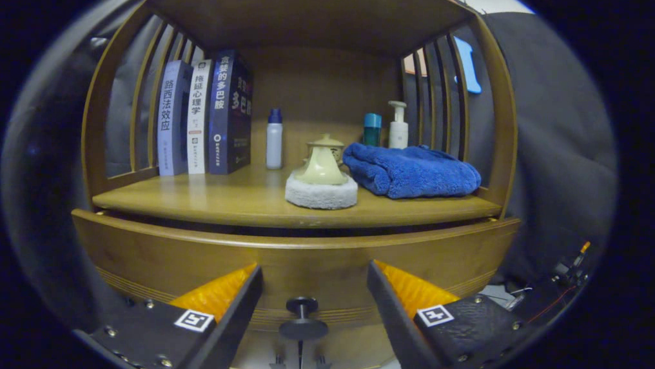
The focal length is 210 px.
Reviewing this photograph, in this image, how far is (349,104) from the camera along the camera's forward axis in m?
0.524

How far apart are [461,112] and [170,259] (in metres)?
0.470

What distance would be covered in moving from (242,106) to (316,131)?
0.202m

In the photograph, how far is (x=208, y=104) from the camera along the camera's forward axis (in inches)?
12.58

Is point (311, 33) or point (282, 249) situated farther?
point (311, 33)

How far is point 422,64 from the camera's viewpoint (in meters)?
0.421

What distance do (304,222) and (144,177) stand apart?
1.016 feet

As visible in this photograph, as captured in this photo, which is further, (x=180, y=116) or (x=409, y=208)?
(x=180, y=116)

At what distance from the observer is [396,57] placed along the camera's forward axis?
495mm

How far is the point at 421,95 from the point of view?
431 millimetres

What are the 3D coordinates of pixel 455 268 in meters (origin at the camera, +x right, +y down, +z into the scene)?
(0.125, 0.091, 0.161)

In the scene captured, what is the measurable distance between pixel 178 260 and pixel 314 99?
1.669 ft

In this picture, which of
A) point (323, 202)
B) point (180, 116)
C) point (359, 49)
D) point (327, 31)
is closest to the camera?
point (323, 202)

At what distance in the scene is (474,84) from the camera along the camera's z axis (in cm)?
62.5

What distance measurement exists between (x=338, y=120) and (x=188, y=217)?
45.7 centimetres

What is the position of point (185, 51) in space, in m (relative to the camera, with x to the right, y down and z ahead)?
(-0.330, -0.372, 0.314)

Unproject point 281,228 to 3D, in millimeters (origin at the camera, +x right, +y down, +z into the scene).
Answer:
(-41, 45, 183)

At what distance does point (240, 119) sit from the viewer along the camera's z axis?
1.309ft

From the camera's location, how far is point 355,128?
54.1cm

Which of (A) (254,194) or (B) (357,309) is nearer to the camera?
(B) (357,309)

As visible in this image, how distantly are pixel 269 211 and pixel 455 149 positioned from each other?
36.5 centimetres

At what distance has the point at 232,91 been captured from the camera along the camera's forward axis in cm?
33.1

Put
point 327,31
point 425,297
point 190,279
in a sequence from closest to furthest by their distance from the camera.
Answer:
point 425,297 → point 190,279 → point 327,31
